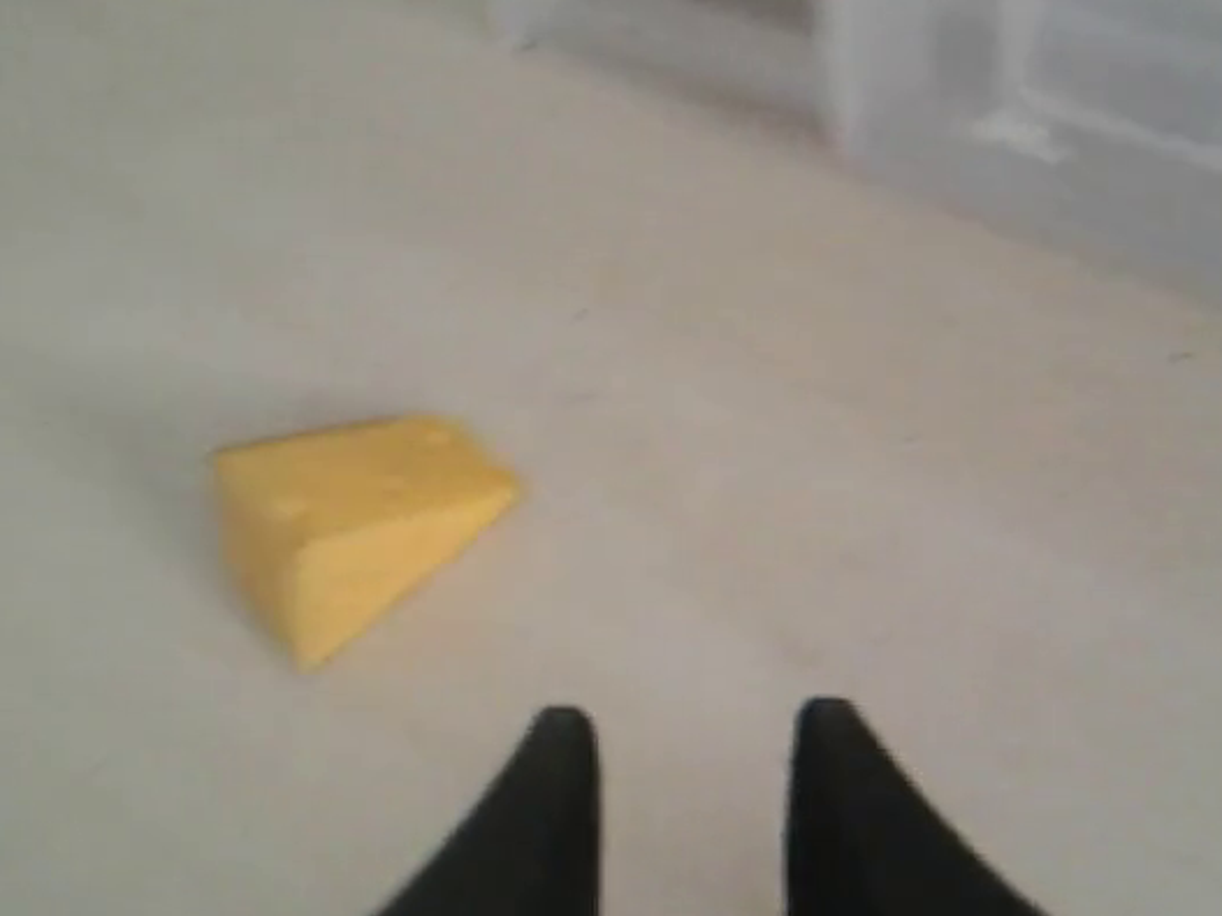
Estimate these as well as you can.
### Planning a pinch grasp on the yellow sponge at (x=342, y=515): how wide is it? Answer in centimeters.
Around 6.0 centimeters, I'd say.

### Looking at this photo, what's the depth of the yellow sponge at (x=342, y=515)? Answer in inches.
It's 9.9 inches away.

